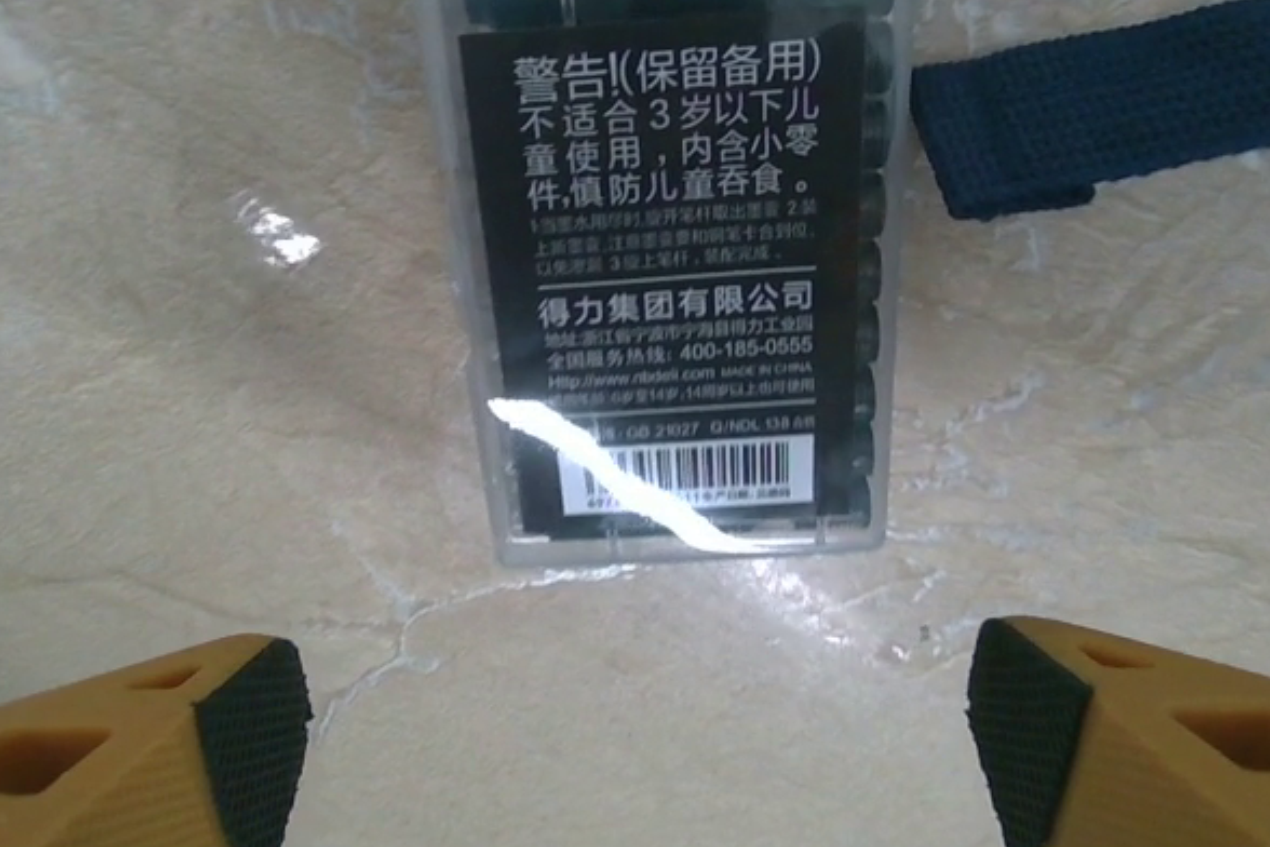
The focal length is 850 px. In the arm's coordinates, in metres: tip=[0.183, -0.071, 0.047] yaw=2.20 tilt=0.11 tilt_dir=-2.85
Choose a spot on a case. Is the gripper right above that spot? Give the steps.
Case: at (664, 199)
Going straight down, the gripper lands at: (632, 526)
Gap right in the picture ≈ 0.003 m
Gap up in the picture ≈ 0.047 m
Picture right, in the arm's axes = (cos(yaw), sin(yaw)) = (cos(2.20), sin(2.20)) = (-0.589, 0.808)
Picture up, in the arm's axes = (-sin(yaw), cos(yaw)) = (-0.808, -0.589)
Move = gap right * picture right + gap up * picture up = 0.003 * (-0.589, 0.808) + 0.047 * (-0.808, -0.589) = (-0.040, -0.025) m
Target = tip + move = (0.183, -0.071) + (-0.040, -0.025) = (0.143, -0.096) m
Distance to move = sqrt((-0.040)^2 + (-0.025)^2) = 0.047 m
Lined up (within 0.02 m)? 0.047 >= 0.02, so no
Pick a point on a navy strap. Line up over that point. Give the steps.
Navy strap: at (1117, 98)
Going straight down, the gripper lands at: (632, 526)
Gap right in the picture ≈ 0.059 m
Gap up in the picture ≈ 0.059 m
Picture right, in the arm's axes = (cos(yaw), sin(yaw)) = (cos(2.20), sin(2.20)) = (-0.589, 0.808)
Picture up, in the arm's axes = (-sin(yaw), cos(yaw)) = (-0.808, -0.589)
Move = gap right * picture right + gap up * picture up = 0.059 * (-0.589, 0.808) + 0.059 * (-0.808, -0.589) = (-0.082, 0.013) m
Target = tip + move = (0.183, -0.071) + (-0.082, 0.013) = (0.101, -0.058) m
Distance to move = sqrt((-0.082)^2 + 0.013^2) = 0.083 m
Lined up before moving (within 0.02 m)? 0.083 >= 0.02, so no
